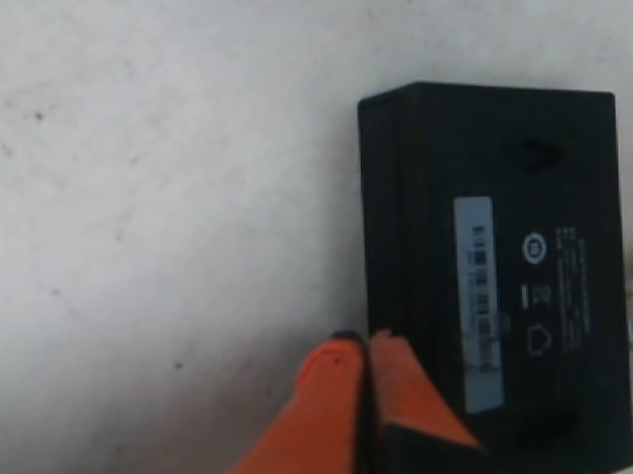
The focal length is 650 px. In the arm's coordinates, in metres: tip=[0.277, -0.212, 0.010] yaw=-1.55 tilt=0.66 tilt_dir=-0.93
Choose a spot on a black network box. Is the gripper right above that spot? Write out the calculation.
Black network box: at (523, 182)
Where the gripper would land: (337, 365)
Gap right in the picture ≈ 0.030 m
Gap up in the picture ≈ 0.036 m
Picture right, in the arm's axes = (cos(yaw), sin(yaw)) = (cos(-1.55), sin(-1.55)) = (0.021, -1.000)
Picture up, in the arm's axes = (-sin(yaw), cos(yaw)) = (1.000, 0.021)
Move = gap right · picture right + gap up · picture up = 0.030 · (0.021, -1.000) + 0.036 · (1.000, 0.021) = (0.037, -0.029) m
New position = tip + move = (0.277, -0.212) + (0.037, -0.029) = (0.314, -0.241) m
Length of the move = √(0.037² + (-0.029)²) = 0.047 m
Lined up (within 0.02 m)? 0.047 ≥ 0.02, so no
